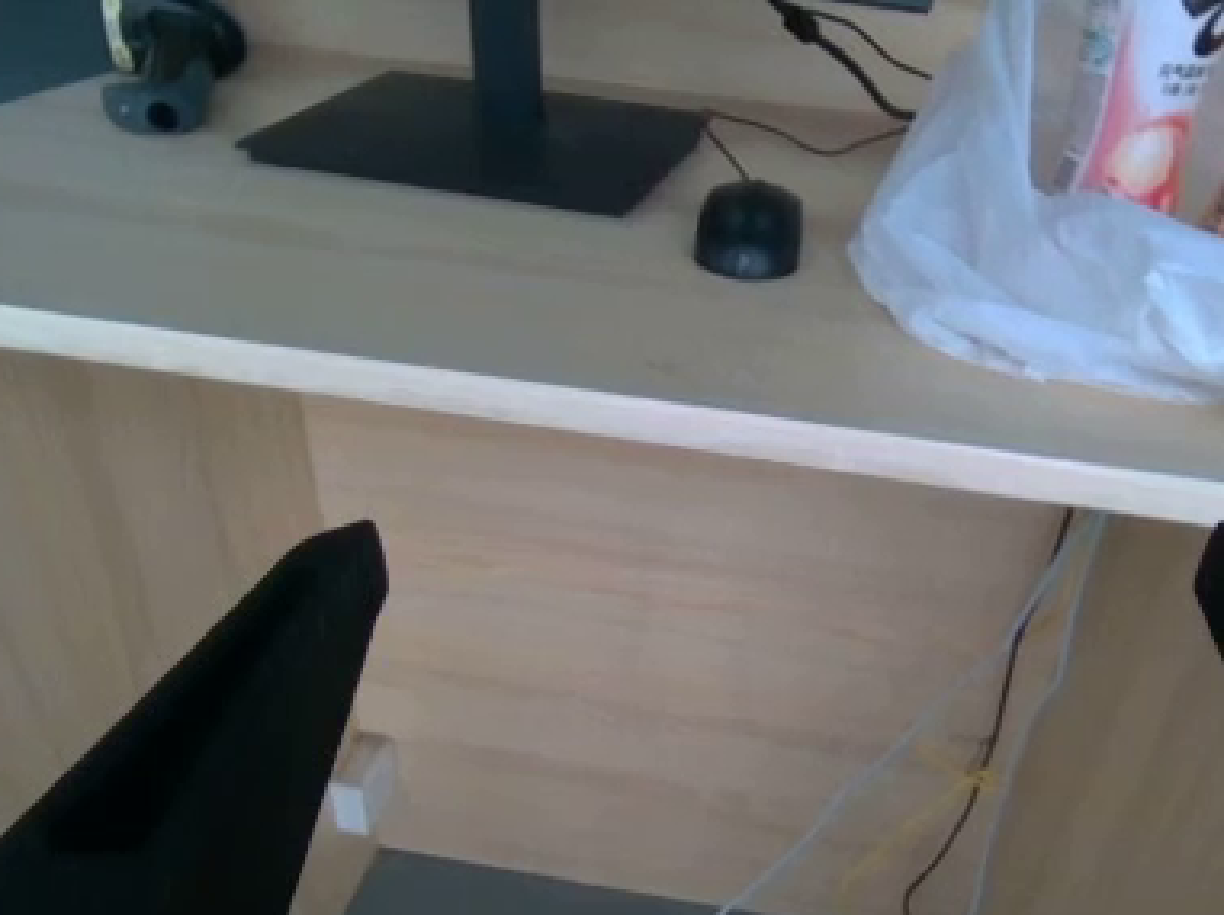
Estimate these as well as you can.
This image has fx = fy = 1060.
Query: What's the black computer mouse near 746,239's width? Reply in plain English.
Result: The black computer mouse near 746,239 measures 5.0 cm across.
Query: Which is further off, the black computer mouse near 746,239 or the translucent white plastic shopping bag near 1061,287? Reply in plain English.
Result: Comparing how far the black computer mouse near 746,239 and the translucent white plastic shopping bag near 1061,287 are from the camera, the farther is the black computer mouse.
